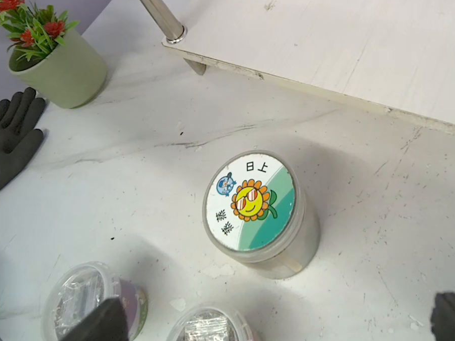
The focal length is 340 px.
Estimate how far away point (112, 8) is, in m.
0.68
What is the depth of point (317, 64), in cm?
35.0
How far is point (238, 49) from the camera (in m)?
0.40
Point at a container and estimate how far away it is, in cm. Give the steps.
Location: (260, 221)
Edges: (213, 243), (305, 194)
Size in the image = sqrt((305 - 213)^2 + (243 - 194)^2) = 104 px
Physical size: about 7.8 cm
Depth = focal length * physical size / size in the image = 340 * 7.8 / 104 = 25.5 cm
